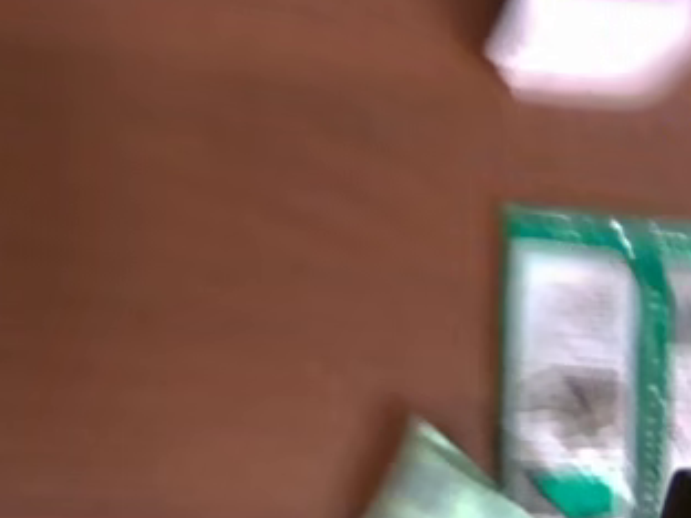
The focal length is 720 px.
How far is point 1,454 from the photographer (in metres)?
0.33

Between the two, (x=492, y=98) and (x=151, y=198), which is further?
(x=492, y=98)

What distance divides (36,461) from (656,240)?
13.03 inches

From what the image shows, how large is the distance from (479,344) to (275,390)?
0.347 ft

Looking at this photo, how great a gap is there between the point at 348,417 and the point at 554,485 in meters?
0.10

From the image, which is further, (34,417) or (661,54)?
(661,54)

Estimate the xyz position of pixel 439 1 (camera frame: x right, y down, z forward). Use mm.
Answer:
(50, -139, 392)

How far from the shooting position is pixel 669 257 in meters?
0.38

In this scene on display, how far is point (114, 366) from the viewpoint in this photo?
0.34 m

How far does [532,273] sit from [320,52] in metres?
0.16

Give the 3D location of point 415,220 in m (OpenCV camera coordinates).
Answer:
(0.035, -0.020, 0.374)

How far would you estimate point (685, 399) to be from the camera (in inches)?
14.33

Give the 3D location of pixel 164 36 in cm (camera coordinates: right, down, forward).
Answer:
(-9.4, -11.5, 36.8)

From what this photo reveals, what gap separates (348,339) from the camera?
36.1cm

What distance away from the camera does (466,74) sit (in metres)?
0.39

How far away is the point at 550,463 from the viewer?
351 millimetres

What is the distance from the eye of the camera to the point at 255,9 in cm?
37.7

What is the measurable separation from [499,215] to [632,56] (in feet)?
0.36

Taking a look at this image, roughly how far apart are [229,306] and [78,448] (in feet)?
0.32

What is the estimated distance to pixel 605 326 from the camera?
36.4 cm
